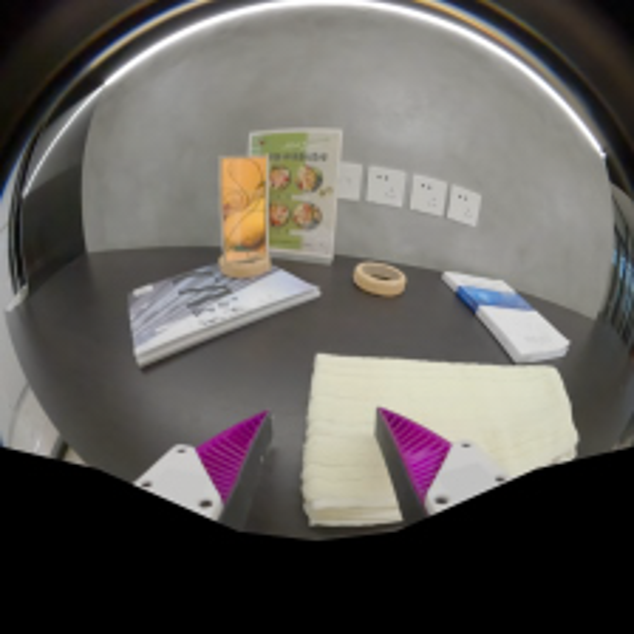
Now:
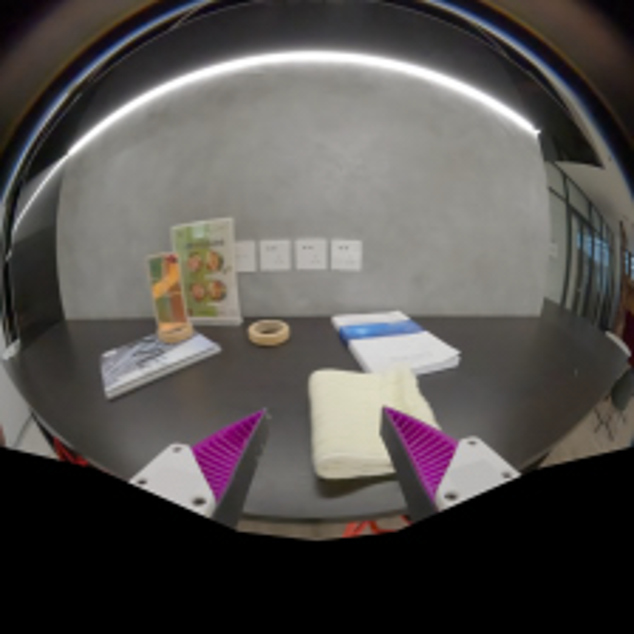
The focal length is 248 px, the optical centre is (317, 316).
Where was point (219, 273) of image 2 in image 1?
[313, 194]
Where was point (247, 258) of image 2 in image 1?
[350, 184]
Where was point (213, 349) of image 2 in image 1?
[311, 292]
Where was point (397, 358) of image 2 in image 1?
[528, 337]
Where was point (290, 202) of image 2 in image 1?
[409, 131]
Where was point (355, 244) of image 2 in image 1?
[474, 197]
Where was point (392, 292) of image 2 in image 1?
[498, 259]
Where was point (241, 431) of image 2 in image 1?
on the gripper
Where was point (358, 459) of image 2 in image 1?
[545, 462]
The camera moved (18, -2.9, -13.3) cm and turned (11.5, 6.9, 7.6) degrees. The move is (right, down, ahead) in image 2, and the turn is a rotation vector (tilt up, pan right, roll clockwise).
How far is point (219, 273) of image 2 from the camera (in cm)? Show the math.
In image 1: (313, 194)
Lens distortion: too large to triangulate
Depth ≈ 65.3 cm
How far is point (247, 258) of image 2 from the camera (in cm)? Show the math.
In image 1: (350, 184)
Lens distortion: too large to triangulate
Depth ≈ 69.3 cm
